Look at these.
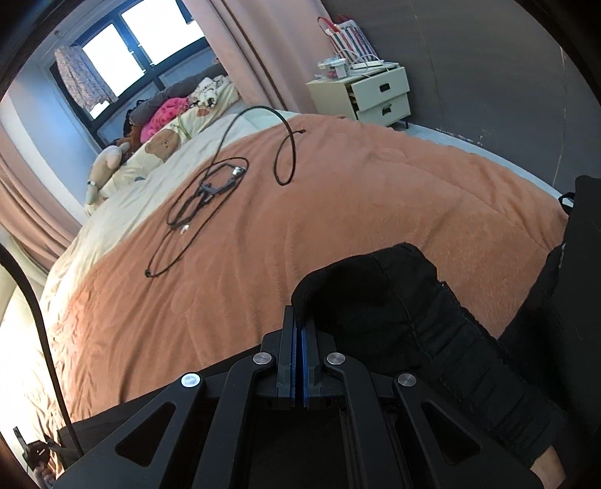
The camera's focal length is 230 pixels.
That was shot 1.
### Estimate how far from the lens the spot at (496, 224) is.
About 18.3 centimeters.

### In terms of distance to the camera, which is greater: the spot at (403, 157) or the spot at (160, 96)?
I'd go with the spot at (160, 96).

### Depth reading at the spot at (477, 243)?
Estimated at 18.5 centimeters.

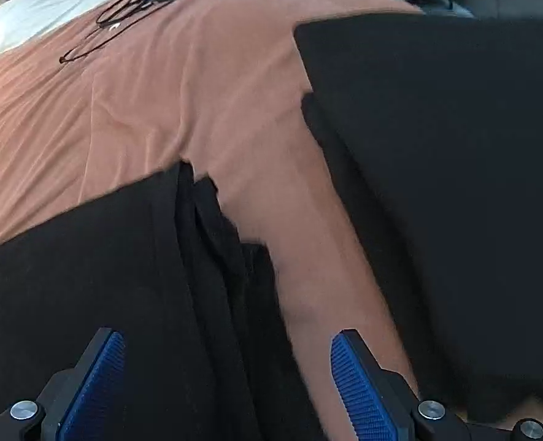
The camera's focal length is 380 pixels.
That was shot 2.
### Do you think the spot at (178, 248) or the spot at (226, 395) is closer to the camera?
The nearer one is the spot at (226, 395).

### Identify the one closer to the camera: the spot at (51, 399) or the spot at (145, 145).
The spot at (51, 399) is in front.

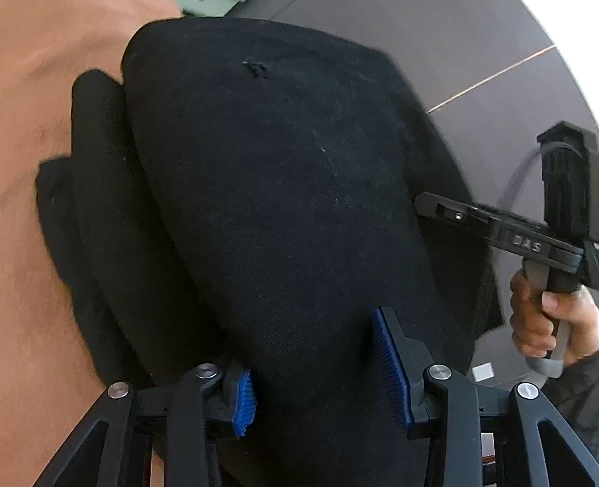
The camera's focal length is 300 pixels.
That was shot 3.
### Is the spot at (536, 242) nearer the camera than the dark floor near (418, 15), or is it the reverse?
The spot at (536, 242), I think.

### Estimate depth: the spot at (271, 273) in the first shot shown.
27.3 centimeters from the camera.

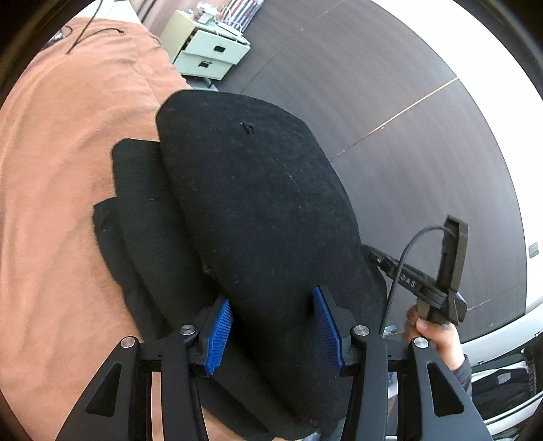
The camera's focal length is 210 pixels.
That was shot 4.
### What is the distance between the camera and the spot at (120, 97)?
Estimated at 18.4 centimeters.

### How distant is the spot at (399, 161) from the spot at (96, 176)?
My estimate is 98.9 centimeters.

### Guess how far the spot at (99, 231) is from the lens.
It's about 13.1 centimeters away.

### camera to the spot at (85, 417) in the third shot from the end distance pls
About 7.3 centimeters from the camera.

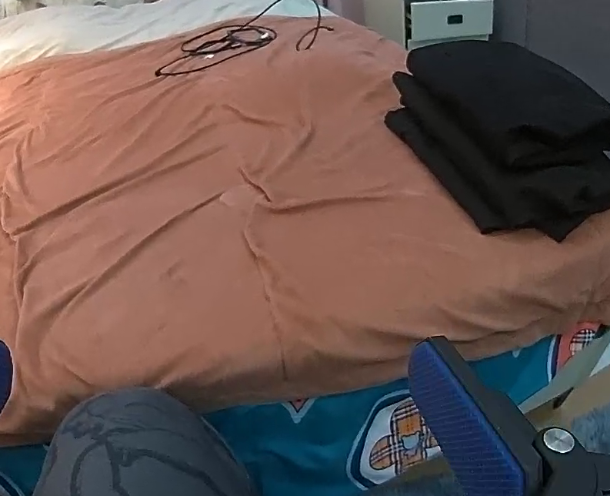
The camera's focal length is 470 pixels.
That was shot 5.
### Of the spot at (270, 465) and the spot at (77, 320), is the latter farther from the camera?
No

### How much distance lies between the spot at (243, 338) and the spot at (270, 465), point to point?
Somewhere around 16.5 centimeters.

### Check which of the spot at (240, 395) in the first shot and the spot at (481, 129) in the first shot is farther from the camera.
Farther: the spot at (481, 129) in the first shot

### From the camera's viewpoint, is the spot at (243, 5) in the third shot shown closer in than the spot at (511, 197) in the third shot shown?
No

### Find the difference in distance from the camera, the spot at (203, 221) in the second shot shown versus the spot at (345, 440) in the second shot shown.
It's 6.4 centimeters farther away.

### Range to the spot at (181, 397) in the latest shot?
That's 34.7 centimeters.

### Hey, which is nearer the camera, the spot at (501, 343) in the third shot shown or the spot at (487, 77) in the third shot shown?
The spot at (487, 77) in the third shot shown is in front.

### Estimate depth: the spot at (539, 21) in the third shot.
About 47.5 centimeters from the camera.

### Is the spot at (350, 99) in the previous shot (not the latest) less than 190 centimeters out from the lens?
Yes

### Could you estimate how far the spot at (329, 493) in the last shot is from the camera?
It's 46.9 centimeters away.

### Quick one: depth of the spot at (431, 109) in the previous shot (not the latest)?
The camera is 58.3 centimeters from the spot at (431, 109) in the previous shot (not the latest).

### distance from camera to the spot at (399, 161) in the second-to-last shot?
I'd estimate 76.7 centimeters.

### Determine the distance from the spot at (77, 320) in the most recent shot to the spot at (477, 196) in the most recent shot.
~37.1 centimeters

